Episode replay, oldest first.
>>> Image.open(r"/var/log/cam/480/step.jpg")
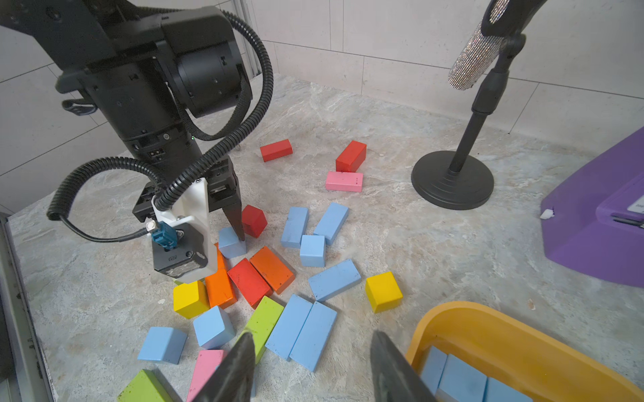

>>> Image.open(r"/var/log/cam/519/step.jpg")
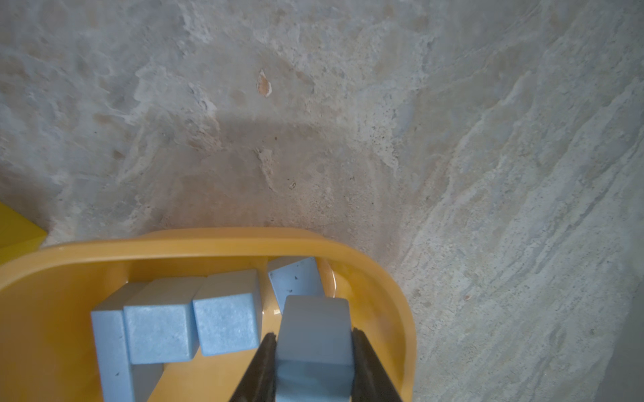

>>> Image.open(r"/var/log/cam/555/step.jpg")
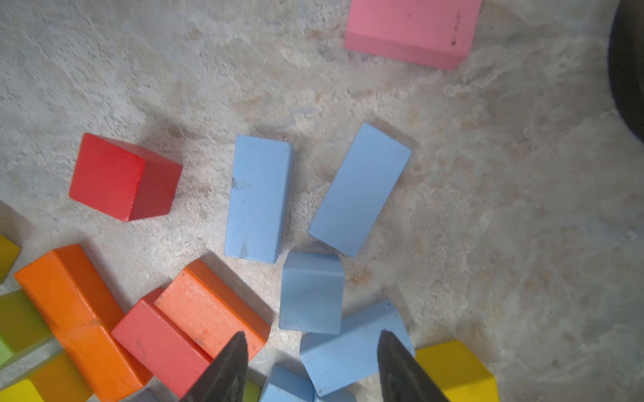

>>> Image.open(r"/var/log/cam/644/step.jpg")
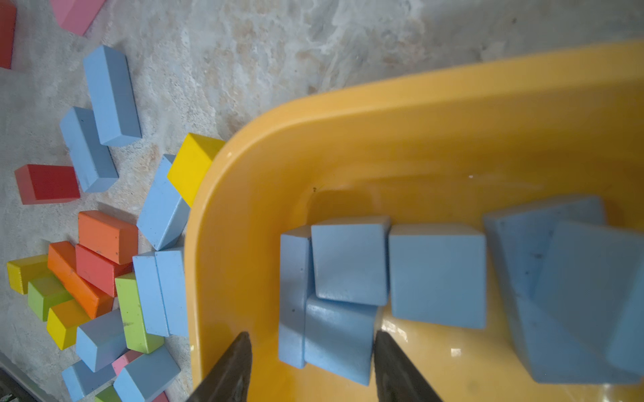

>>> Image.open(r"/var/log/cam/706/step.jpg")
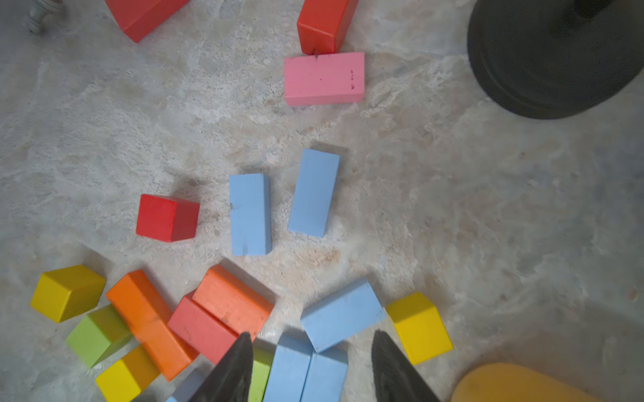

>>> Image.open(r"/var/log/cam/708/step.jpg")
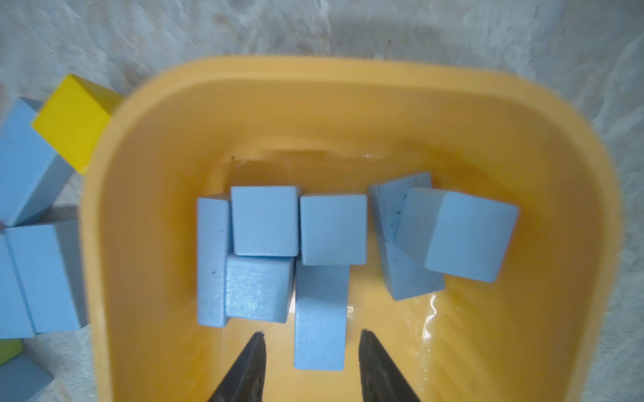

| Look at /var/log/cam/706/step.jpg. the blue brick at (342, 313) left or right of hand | right |
